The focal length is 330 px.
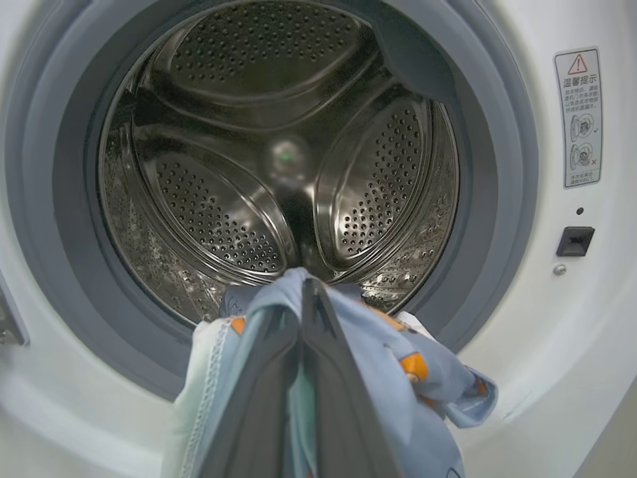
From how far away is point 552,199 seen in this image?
0.200 meters

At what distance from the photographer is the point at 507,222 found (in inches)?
7.92

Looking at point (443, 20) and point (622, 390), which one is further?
point (622, 390)

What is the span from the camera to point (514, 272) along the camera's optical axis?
219 millimetres

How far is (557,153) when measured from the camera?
188mm

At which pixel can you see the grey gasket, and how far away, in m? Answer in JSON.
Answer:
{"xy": [482, 199], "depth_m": 0.206}

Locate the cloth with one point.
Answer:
(389, 371)

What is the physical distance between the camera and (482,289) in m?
0.222

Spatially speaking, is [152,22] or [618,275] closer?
[152,22]

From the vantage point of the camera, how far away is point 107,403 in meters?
0.238

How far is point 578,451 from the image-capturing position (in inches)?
11.39

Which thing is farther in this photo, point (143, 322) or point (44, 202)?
point (143, 322)

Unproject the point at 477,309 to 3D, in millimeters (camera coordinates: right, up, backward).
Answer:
(110, -49, -228)

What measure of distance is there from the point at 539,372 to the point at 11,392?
0.392 meters

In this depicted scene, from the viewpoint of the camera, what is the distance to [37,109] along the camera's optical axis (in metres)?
0.151

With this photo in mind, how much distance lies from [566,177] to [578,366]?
0.146 m

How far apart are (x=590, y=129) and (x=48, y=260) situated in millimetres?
327

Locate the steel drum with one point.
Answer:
(283,166)

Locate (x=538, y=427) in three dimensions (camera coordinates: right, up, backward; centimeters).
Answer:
(18.1, -15.6, -26.9)
